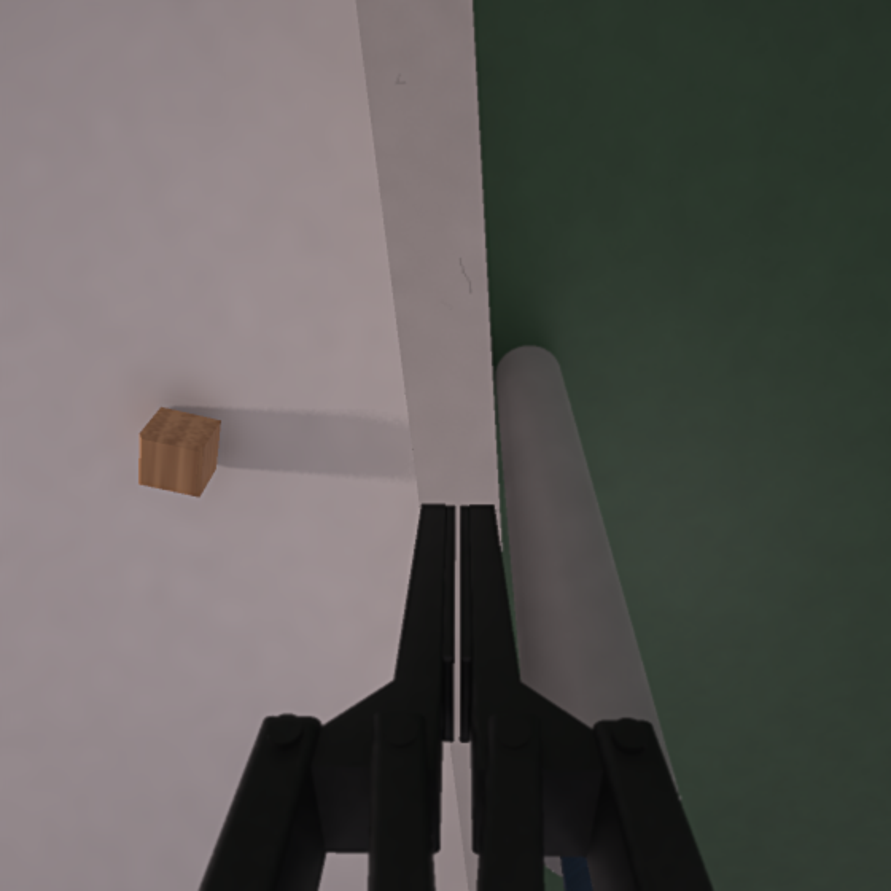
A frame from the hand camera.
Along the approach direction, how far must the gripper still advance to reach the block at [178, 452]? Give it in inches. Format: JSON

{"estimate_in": 4.4}

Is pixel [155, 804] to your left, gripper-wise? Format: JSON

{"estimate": true}

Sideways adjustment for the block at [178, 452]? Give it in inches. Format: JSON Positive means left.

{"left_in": 4.2}

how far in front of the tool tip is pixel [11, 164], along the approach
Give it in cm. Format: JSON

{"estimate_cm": 13.7}

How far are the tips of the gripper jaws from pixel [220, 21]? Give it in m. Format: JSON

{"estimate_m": 0.180}

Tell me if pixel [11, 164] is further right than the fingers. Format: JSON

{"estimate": false}

